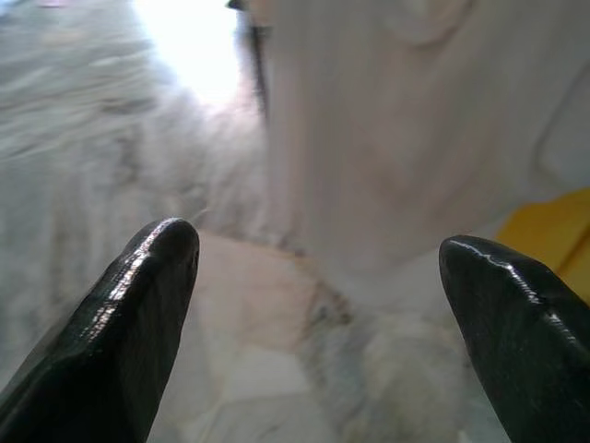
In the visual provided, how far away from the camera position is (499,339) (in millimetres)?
75

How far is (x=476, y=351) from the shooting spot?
0.084 meters

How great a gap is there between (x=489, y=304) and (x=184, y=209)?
2.964 feet

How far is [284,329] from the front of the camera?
0.768 m

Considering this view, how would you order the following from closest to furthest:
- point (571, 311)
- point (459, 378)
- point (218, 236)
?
point (571, 311)
point (459, 378)
point (218, 236)

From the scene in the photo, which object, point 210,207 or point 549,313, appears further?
point 210,207

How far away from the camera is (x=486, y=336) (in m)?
0.079

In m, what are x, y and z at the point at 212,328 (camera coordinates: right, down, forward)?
(-0.177, 0.220, 0.772)

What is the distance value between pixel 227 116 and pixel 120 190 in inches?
14.66

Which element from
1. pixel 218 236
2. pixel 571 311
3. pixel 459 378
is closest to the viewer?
pixel 571 311

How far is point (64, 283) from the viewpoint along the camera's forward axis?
0.826 m

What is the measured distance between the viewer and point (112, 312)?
6.1 cm

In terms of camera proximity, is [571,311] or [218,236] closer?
[571,311]

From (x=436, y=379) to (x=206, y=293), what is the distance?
496mm

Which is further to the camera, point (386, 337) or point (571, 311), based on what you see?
point (386, 337)

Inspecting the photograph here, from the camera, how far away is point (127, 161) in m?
1.026

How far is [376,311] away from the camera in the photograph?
2.570ft

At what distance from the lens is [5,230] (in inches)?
35.82

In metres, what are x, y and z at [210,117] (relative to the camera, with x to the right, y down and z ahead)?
(-0.262, -0.309, 1.117)

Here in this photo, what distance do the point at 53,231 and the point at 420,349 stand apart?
88.5 cm

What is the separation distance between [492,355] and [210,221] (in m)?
0.860

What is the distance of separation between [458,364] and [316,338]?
11.18 inches

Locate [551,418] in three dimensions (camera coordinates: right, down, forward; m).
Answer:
(0.042, 0.032, 0.061)
